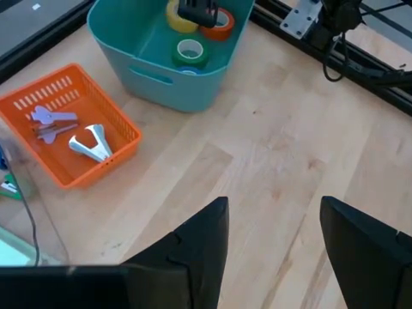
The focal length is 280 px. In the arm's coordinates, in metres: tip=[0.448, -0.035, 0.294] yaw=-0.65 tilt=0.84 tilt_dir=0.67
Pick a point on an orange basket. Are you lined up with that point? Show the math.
Orange basket: at (22, 99)
Going straight down, the gripper lands at: (198, 268)
Offset right in the picture ≈ -0.248 m
Offset up in the picture ≈ 0.199 m
Picture right, in the arm's axes = (cos(yaw), sin(yaw)) = (cos(-0.65), sin(-0.65)) = (0.796, -0.605)
Picture up, in the arm's axes = (-sin(yaw), cos(yaw)) = (0.605, 0.796)
Move = offset right * picture right + offset up * picture up = -0.248 * (0.796, -0.605) + 0.199 * (0.605, 0.796) = (-0.077, 0.308) m
Target = tip + move = (0.448, -0.035) + (-0.077, 0.308) = (0.371, 0.273) m
Length of the move = sqrt((-0.077)^2 + 0.308^2) = 0.317 m
Lined up (within 0.02 m)? 0.317 >= 0.02, so no
